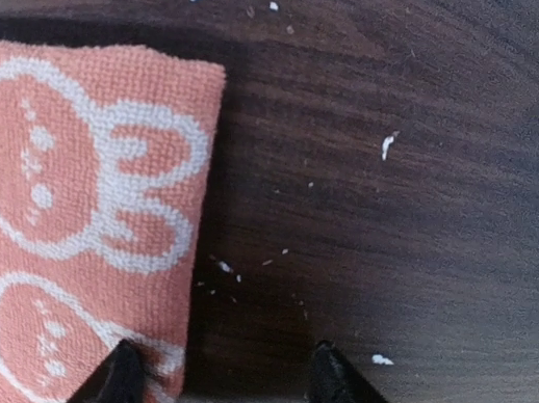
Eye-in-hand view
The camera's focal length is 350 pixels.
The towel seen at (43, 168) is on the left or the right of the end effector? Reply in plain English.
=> To center on the towel, the arm must translate left.
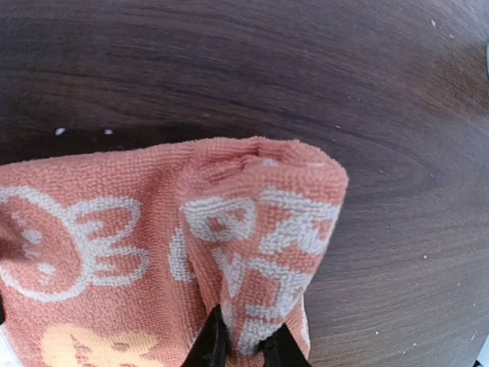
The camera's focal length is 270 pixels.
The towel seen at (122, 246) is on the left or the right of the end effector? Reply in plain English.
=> To center on the towel, the arm must translate left.
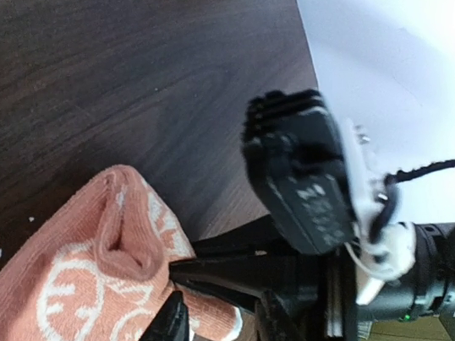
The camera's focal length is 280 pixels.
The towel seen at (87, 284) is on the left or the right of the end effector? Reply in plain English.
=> To center on the towel seen at (87, 284), the arm must translate left.
